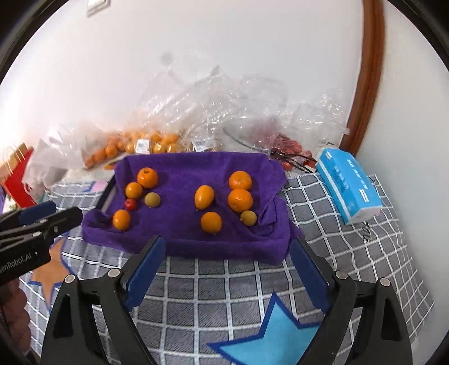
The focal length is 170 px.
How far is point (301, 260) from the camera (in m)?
0.089
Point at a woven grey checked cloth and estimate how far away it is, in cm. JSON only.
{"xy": [195, 303], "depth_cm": 18.8}
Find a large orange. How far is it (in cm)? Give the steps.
Location: (239, 199)
Opposite edges: (228, 204), (251, 195)
Apparent span = √((251 - 228)² + (204 - 195)²) = 25 px
Real span ≈ 4.0 cm
Depth = focal length × real span / apparent span = 170 × 4.0 / 25 = 27.2 cm
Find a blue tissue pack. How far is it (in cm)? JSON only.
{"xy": [354, 194], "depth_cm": 23.9}
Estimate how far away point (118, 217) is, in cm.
24.3
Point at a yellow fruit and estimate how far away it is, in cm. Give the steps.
Location: (204, 194)
Opposite edges: (204, 185), (204, 209)
Apparent span = 209 - 185 = 24 px
Real span ≈ 4.0 cm
Depth = focal length × real span / apparent span = 170 × 4.0 / 24 = 28.3 cm
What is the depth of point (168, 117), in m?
0.386
